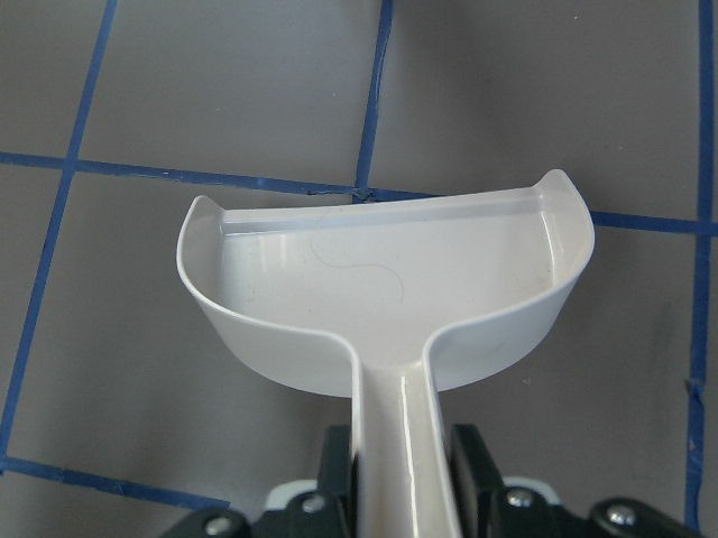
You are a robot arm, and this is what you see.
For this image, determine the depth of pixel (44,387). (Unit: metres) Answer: 0.372 m
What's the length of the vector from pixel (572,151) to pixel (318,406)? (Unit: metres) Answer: 0.251 m
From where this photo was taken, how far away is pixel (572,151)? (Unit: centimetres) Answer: 36.9 cm
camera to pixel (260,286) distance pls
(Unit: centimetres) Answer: 30.9 cm
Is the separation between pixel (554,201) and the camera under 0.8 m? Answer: yep
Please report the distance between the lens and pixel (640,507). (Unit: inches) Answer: 4.1 in
